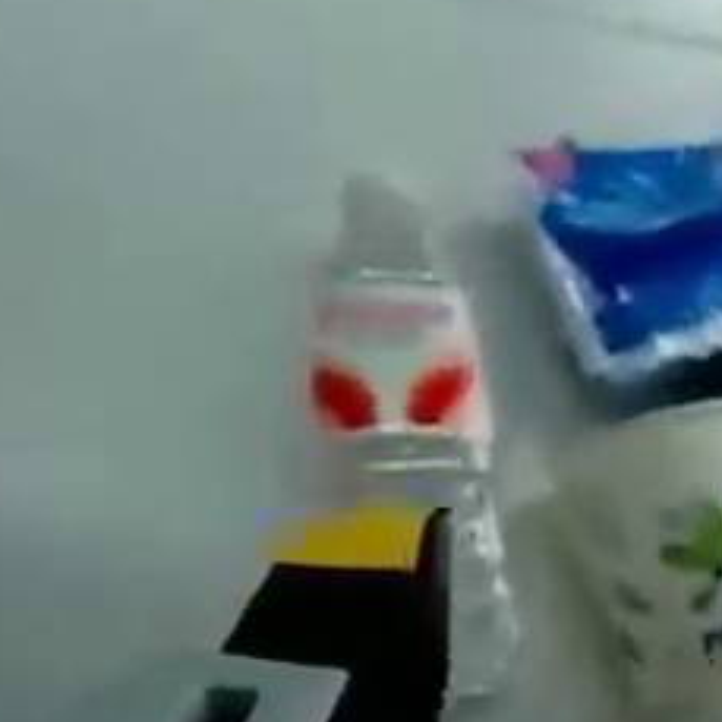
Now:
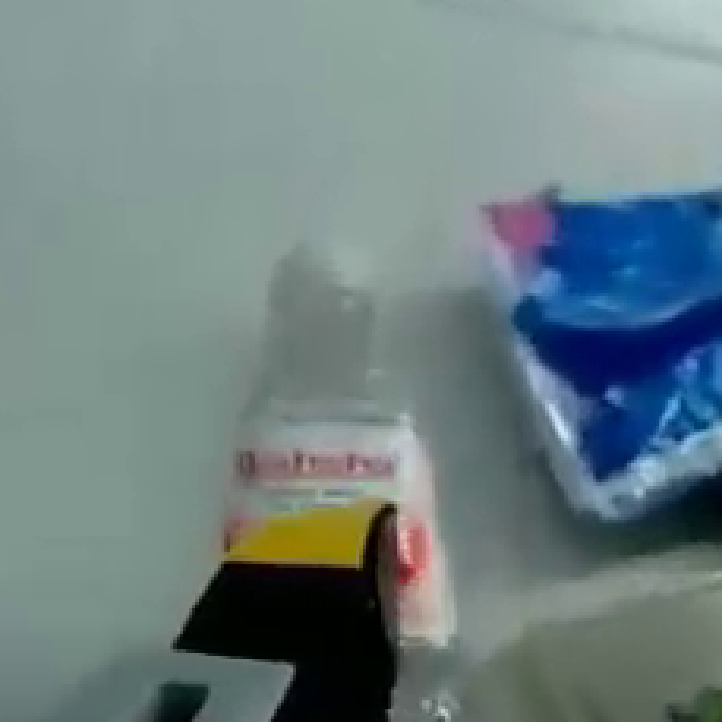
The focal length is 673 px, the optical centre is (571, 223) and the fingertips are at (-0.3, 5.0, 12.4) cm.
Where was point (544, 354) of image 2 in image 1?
[564, 246]
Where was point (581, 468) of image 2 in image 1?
[595, 339]
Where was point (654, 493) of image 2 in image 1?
[655, 367]
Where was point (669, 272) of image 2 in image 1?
[669, 196]
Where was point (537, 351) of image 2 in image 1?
[558, 243]
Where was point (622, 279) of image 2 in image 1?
[629, 198]
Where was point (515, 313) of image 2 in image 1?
[541, 215]
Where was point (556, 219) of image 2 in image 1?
[575, 162]
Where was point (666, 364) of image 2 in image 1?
[667, 268]
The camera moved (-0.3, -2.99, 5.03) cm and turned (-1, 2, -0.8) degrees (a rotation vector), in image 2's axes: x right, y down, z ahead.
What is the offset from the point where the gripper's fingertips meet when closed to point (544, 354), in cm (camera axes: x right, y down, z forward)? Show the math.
Match in image 1: (564, 246)
Lens distortion: small
Corrected for the turn = (564, 246) rotated by (1, -2, 0.8) degrees = (540, 234)
Parallax in y = 234 - 354 = -120 px
Pixels from centre = 234 - 223 = 11 px
Depth = (focal length · move down - pixels from centre · move ahead) / parallax = (673 · (-2.99) - 11 · 5.03) / (-120) = (-2012.27 - 55.33) / (-120) = -2067.6 / (-120) = 17.2 cm
Right of the camera = (x - centre x) · depth / focal length = (544 - 571) · 17.2 / 673 = -0.7 cm
Down from the camera = (y - centre y) · depth / focal length = (354 - 223) · 17.2 / 673 = 3.3 cm
From the fingertips = (right, down, depth) - fingertips = (-0.7, 3.3, 17.2) - (-0.3, 5.0, 12.4) = (-0.4, -1.7, 4.8) cm
Between the fingers? no
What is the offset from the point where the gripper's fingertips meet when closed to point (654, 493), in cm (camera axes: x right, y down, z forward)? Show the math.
Match in image 1: (655, 367)
Lens distortion: too large to triangulate
Estimated depth ≈ 17.6 cm
Right of the camera ≈ 2.3 cm
Down from the camera ≈ 7.5 cm
From the fingertips = (right, down, depth) - fingertips = (2.3, 7.5, 17.6) - (-0.3, 5.0, 12.4) = (2.6, 2.5, 5.2) cm
Between the fingers? no
